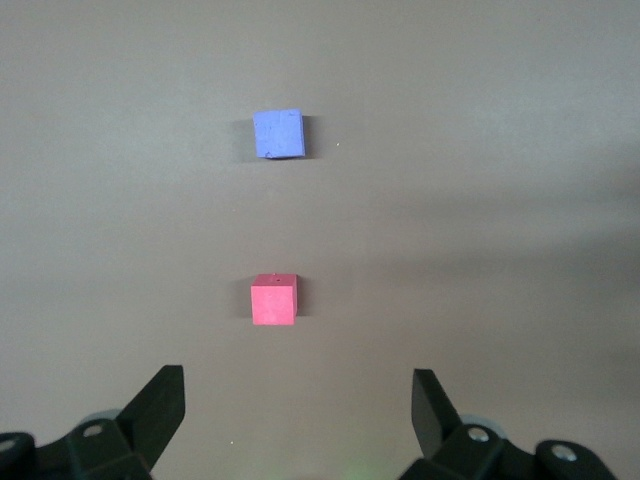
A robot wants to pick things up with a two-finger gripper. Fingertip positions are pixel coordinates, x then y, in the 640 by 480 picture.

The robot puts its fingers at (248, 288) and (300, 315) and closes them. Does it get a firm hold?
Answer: Yes

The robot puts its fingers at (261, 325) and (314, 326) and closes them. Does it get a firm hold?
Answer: No

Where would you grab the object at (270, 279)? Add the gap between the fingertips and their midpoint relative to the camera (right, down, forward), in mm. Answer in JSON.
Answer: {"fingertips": [[248, 297], [302, 298]], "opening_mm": 82, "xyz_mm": [-71, 81, 585]}

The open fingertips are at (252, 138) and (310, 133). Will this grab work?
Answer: Yes

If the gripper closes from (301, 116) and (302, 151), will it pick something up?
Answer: No

